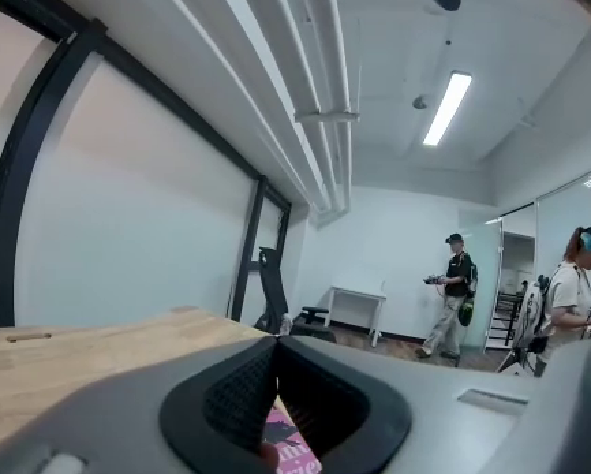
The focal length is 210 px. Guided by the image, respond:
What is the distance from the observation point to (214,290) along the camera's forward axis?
159.7 cm

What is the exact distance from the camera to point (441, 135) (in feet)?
7.050

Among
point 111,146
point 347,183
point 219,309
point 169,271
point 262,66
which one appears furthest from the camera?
point 347,183

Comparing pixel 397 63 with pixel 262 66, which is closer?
pixel 262 66

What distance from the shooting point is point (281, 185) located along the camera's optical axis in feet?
7.034

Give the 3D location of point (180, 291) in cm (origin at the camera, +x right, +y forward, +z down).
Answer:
(-76.1, 122.8, 36.9)

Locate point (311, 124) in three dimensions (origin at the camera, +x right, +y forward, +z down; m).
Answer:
(0.125, 1.357, -0.793)

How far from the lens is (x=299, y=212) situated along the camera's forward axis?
2.794 metres

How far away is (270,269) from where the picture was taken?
161.0 cm

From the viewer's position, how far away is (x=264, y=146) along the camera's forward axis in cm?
140.7

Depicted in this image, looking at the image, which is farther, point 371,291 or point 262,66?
point 371,291

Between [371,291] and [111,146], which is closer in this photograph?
[111,146]

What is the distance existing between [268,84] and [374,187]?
9.569ft

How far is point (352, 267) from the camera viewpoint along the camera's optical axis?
3.366m

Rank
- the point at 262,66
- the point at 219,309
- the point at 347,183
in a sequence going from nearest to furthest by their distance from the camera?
the point at 262,66
the point at 219,309
the point at 347,183

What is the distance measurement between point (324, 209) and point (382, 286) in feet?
5.239

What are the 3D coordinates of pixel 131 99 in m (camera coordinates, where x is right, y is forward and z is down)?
(-0.746, 0.678, -0.650)

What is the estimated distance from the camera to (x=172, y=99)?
860mm

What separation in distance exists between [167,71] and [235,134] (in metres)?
0.608

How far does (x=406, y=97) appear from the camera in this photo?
2.255m

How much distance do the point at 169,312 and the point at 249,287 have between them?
1.372 meters

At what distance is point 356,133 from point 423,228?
1.946m

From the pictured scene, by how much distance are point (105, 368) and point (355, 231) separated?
3.496m
